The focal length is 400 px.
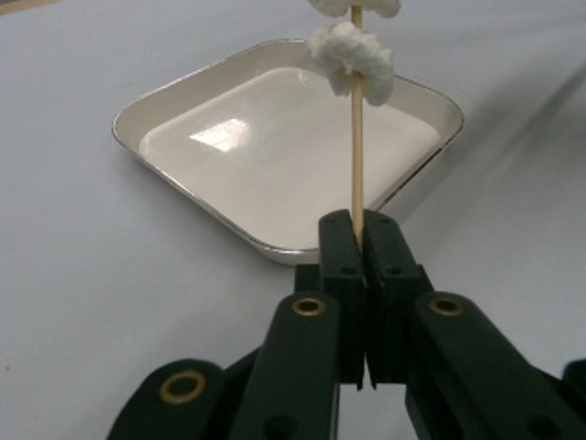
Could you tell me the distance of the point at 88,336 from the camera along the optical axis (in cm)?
15.1

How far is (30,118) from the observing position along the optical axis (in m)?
0.248

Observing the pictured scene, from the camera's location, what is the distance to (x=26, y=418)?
132 millimetres

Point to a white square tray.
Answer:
(191, 191)

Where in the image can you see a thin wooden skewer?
(358,156)

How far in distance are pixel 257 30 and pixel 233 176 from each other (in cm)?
18.6

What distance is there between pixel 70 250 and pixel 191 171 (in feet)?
0.221

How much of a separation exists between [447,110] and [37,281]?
0.724 ft

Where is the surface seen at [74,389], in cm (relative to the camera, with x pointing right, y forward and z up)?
(-7.4, 13.8, -5.7)

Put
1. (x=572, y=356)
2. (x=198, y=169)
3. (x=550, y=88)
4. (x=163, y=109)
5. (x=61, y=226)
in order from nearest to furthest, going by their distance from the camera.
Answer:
1. (x=572, y=356)
2. (x=61, y=226)
3. (x=198, y=169)
4. (x=163, y=109)
5. (x=550, y=88)

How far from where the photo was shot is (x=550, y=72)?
0.935ft

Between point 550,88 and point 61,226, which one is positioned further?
point 550,88

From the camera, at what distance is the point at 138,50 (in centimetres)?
30.8

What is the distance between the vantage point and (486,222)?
0.186 m

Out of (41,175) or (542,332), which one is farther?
(41,175)

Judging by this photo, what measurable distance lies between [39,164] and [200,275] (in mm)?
122

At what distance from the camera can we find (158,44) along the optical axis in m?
0.315

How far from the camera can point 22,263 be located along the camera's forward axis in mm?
175

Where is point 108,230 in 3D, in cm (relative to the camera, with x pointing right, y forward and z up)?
(-8.4, 18.6, -0.5)
